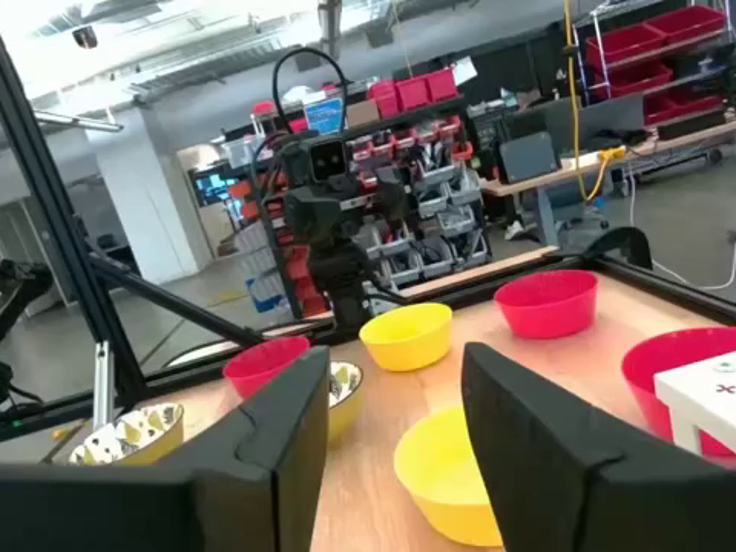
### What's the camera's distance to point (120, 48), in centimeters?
~414.0 cm

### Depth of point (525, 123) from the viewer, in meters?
~2.334 m

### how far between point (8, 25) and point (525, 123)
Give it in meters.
~3.496 m

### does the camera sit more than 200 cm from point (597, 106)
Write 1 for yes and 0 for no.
1

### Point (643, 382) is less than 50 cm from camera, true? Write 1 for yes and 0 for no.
1

